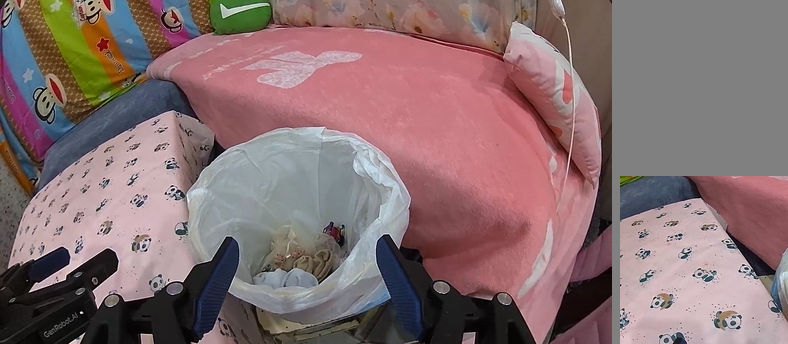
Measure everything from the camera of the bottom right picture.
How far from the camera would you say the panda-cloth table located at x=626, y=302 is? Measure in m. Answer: 0.278 m
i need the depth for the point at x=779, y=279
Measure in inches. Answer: 9.4 in
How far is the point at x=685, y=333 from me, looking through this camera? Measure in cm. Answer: 21.9 cm
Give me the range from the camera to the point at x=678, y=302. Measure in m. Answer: 0.258 m
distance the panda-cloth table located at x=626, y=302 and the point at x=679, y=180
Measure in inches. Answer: 26.9 in
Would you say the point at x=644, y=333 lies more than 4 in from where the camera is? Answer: Yes
